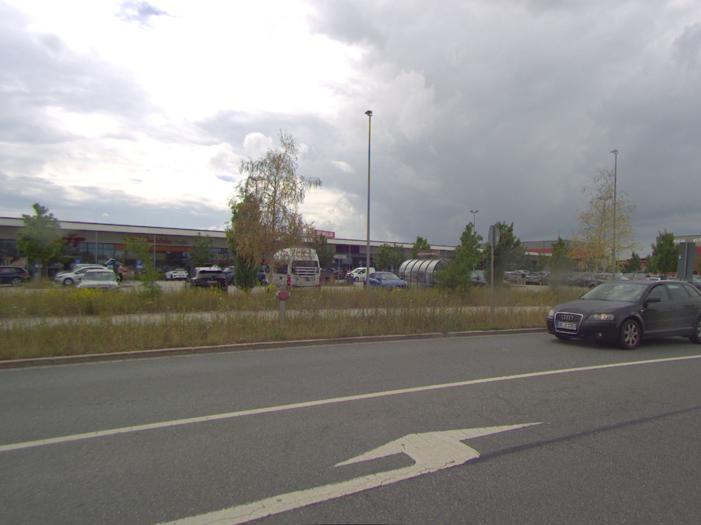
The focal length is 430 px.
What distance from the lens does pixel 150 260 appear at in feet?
44.2

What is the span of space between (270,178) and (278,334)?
8732 mm

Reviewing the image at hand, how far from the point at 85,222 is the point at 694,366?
5690 cm

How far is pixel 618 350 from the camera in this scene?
8.24m

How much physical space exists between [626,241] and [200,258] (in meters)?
48.1

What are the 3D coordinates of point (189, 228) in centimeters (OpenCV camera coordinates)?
(-2135, -429, 5743)

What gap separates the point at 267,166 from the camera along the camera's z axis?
633 inches

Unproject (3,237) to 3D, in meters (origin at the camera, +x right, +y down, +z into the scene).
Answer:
(-39.30, -2.72, 49.46)

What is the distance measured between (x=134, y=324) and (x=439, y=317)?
7054 mm

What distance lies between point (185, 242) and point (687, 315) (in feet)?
198

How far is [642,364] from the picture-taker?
274 inches

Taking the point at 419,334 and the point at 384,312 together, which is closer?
the point at 419,334

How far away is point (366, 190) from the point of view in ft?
82.9

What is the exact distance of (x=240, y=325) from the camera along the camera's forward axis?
10.0 metres

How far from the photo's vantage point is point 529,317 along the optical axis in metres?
12.2

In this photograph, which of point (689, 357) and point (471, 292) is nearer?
point (689, 357)

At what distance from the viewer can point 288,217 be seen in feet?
52.5

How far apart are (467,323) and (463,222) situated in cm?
3537

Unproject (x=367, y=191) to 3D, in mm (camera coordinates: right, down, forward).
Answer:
(977, -3987, 25273)

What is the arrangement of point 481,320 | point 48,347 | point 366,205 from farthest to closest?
point 366,205, point 481,320, point 48,347

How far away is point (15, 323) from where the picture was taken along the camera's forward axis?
8208 mm

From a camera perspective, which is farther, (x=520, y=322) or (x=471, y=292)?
(x=471, y=292)

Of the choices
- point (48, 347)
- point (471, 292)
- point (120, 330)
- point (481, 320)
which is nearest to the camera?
point (48, 347)
